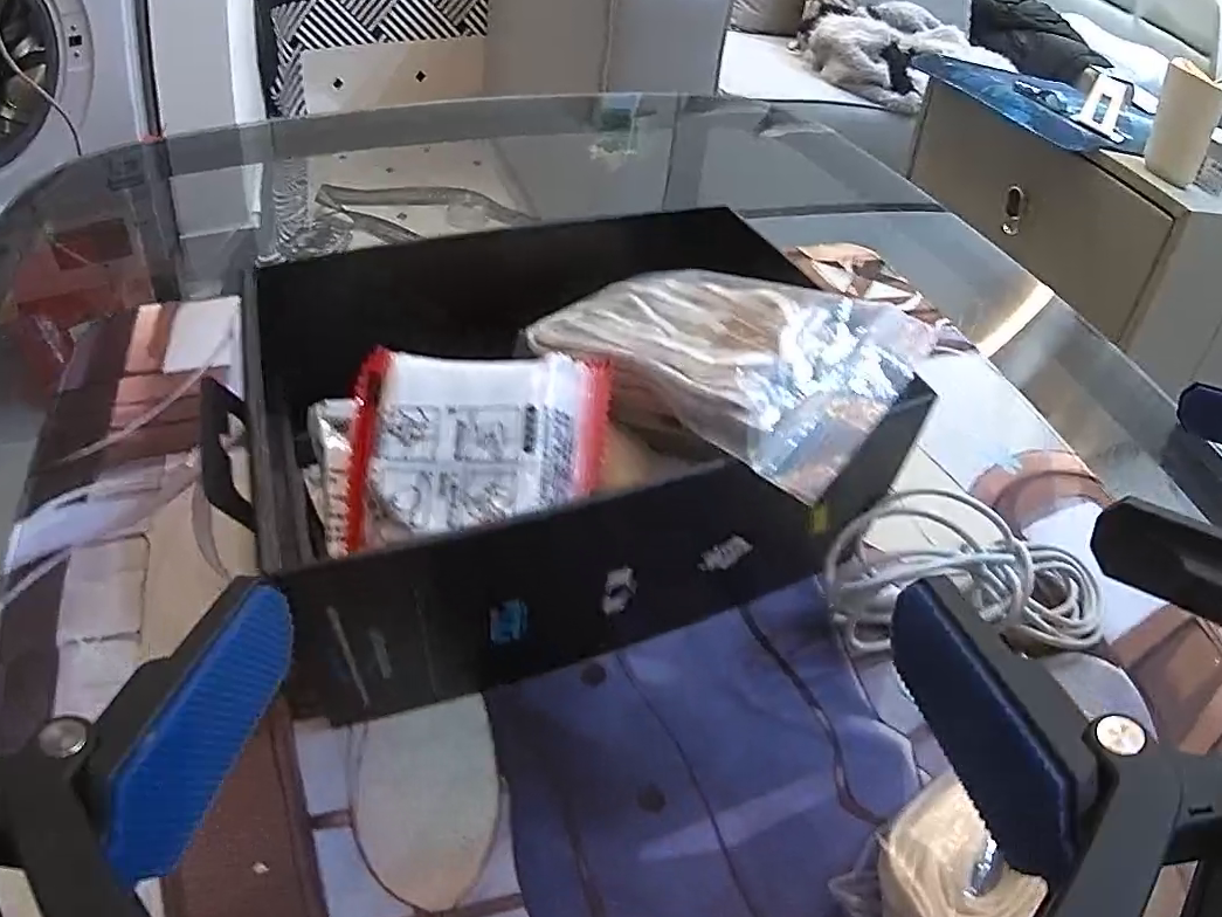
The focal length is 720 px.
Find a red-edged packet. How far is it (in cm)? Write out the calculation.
Location: (451, 442)
Opposite edges: (352, 449), (602, 456)
Size in pixels = sqrt((602 - 352)^2 + (456 - 449)^2) = 250 px
Real size ≈ 6.3 cm
Distance = focal length * real size / size in pixels = 720 * 6.3 / 250 = 18.1 cm
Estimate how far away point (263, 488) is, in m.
0.141
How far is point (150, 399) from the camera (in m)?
0.255
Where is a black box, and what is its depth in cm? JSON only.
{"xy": [399, 627], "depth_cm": 14.8}
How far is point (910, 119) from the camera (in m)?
1.100
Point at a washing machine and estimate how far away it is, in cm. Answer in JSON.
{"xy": [42, 14], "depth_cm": 71.5}
